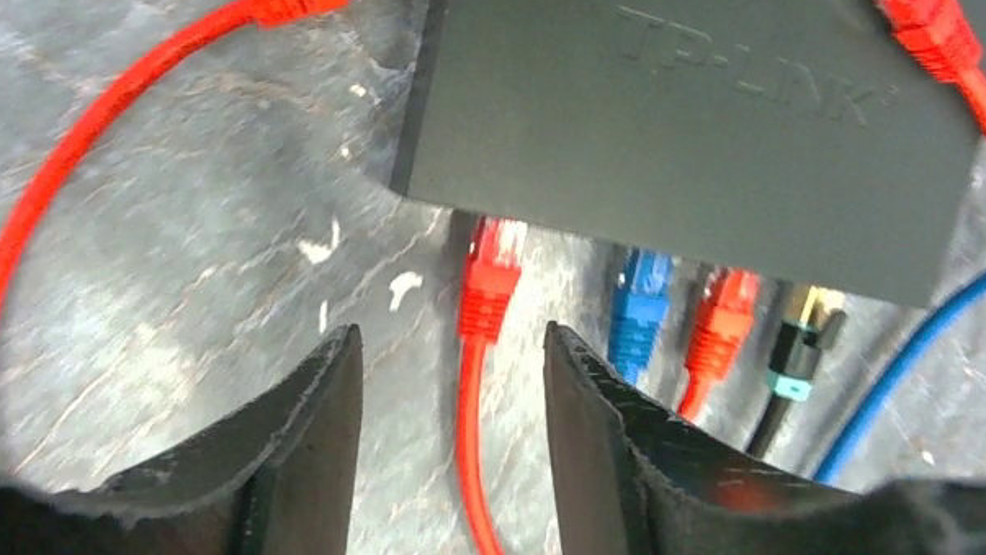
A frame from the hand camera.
From the camera's view, which side of the gripper, left or right, is opposite the side the black switch is on?
=> Left.
With image x growing to the right, if the target is the red plug seen at 489,269 and the gripper is at the black switch, is the error (target x minus gripper x) negative or positive?
=> Negative.
Looking from the bottom of the picture upward, is the black switch seen earlier than the black plug seen at 806,342?
=> No.
Would the black plug seen at 806,342 appear on the right or left if this photo were shown unmirrored?
=> Right.
Suppose the blue plug seen at 643,305 slid a tiny bit right within the picture. Would its on-screen distance from the black plug seen at 806,342 grow?
=> No.
From the camera's view, is it false that the blue plug seen at 643,305 is to the left of the gripper?
=> Yes.
